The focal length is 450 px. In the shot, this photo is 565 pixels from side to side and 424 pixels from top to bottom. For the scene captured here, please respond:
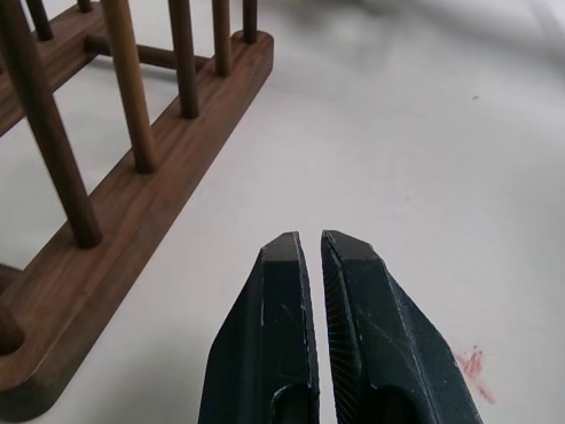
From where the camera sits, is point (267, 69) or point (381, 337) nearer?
point (381, 337)

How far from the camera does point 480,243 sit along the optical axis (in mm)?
178

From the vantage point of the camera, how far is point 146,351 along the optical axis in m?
0.140

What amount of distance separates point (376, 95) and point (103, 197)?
0.157m

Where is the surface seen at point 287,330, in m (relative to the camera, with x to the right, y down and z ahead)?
(0.001, 0.018, 0.068)

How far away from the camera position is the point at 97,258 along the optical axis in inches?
5.63

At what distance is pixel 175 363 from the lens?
0.137 metres

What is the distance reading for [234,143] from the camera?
0.214 metres

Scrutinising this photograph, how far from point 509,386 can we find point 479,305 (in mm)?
29

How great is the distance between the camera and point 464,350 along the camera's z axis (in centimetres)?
14.6

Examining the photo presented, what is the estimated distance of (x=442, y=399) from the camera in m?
0.061

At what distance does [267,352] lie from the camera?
65mm

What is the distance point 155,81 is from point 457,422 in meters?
0.227

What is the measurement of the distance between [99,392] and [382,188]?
13.3 centimetres

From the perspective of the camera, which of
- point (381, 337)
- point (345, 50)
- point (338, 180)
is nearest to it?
point (381, 337)

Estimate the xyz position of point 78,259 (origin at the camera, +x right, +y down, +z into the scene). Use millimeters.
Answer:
(-65, 15, 141)

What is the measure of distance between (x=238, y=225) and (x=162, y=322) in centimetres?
5.0

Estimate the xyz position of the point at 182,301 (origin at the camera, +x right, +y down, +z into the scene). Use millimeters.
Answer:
(-34, 31, 153)

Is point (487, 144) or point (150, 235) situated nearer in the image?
point (150, 235)

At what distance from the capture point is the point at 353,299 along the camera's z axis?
0.241 feet

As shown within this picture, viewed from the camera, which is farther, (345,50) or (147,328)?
(345,50)

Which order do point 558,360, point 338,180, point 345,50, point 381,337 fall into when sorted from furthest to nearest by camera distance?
1. point 345,50
2. point 338,180
3. point 558,360
4. point 381,337

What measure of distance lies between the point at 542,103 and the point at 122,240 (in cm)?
23.3
